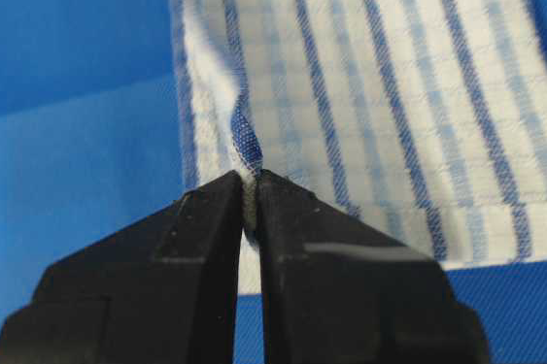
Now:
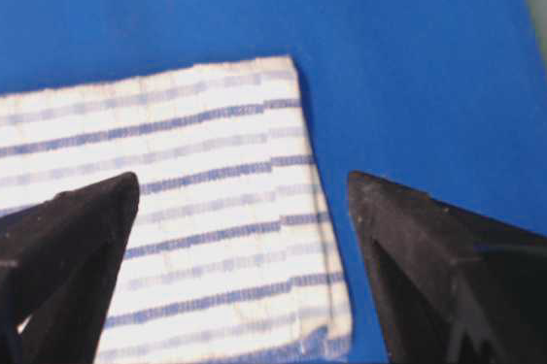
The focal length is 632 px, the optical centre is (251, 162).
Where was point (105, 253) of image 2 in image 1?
on the gripper
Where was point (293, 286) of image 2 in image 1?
out of view
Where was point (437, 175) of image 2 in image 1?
out of view
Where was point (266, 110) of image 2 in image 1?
out of view
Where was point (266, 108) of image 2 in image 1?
out of view
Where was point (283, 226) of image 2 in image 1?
out of view
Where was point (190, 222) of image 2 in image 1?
out of view
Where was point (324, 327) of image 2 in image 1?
out of view
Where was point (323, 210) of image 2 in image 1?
out of view
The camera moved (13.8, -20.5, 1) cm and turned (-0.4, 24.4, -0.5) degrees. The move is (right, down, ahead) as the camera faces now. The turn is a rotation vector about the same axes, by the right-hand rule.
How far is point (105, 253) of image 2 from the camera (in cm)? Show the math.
Match in image 1: it moves with the camera, so can't triangulate
Depth ≈ 13.5 cm
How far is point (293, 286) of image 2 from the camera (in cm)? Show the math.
Match in image 1: out of view, so can't triangulate
Depth ≈ 28.0 cm
